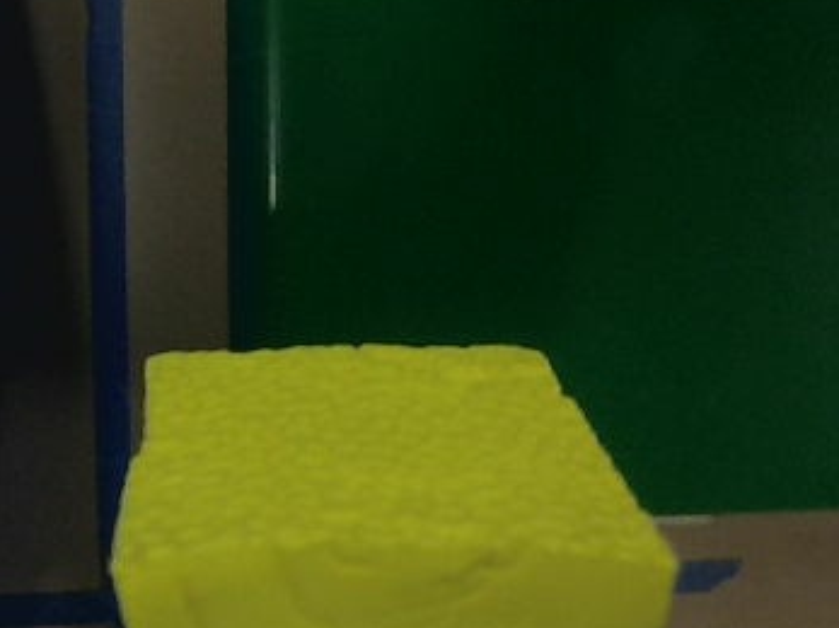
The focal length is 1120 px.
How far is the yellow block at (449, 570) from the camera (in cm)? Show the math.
True span ~ 5.8 cm
Edges: (112, 570), (678, 570)
Span in pixels = 678 - 112 = 566 px
Depth = focal length * true span / span in pixels = 1120 * 5.8 / 566 = 11.5 cm
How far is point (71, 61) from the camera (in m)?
0.303
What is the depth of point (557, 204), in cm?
24.4
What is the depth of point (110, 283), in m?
0.313
